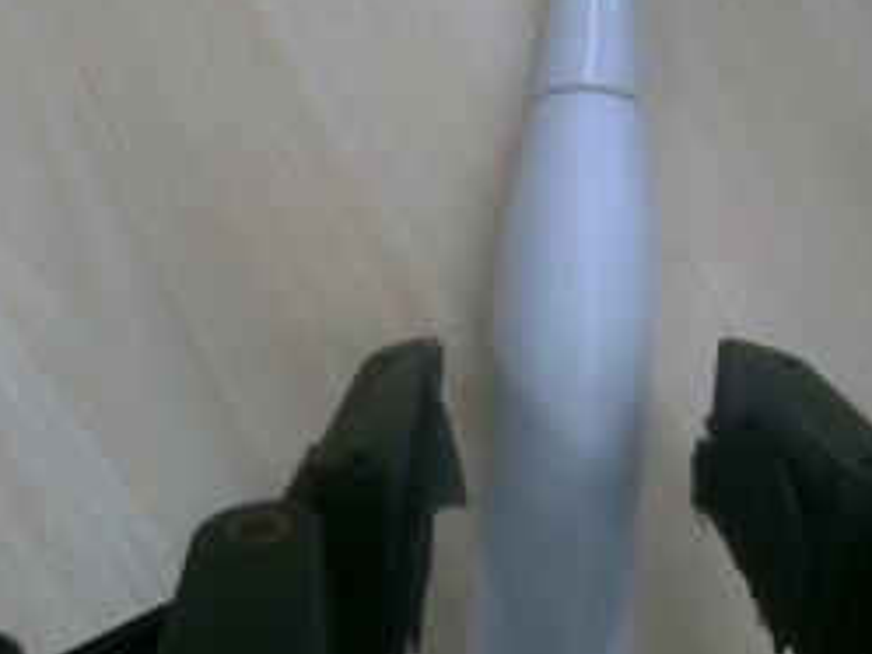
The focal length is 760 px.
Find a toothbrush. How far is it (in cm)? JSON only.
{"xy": [572, 302], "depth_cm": 11.1}
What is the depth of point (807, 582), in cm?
7.2
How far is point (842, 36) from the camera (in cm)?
13.2
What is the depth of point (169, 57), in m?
0.124
